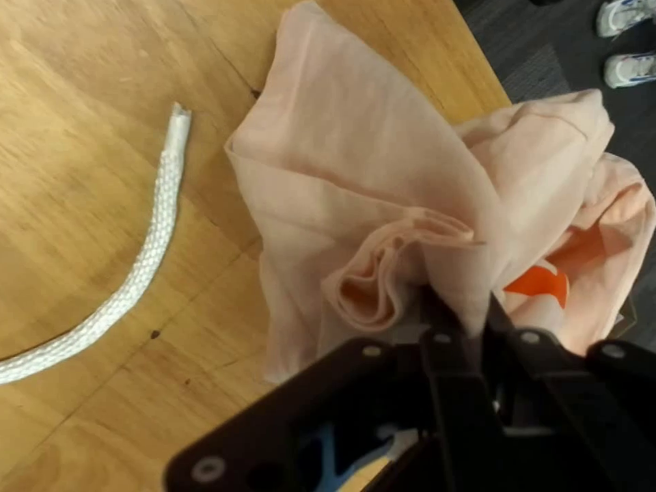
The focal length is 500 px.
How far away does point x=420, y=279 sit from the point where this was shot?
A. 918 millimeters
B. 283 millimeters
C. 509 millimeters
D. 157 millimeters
D

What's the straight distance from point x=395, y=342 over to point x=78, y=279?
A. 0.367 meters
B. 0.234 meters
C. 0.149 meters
B

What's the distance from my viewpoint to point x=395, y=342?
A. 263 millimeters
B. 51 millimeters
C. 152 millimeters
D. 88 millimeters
C

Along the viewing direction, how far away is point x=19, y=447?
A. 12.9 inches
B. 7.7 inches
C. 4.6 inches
A

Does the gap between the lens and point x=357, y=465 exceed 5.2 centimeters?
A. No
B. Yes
B

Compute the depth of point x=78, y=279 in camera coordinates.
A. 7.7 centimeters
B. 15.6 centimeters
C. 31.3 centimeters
C

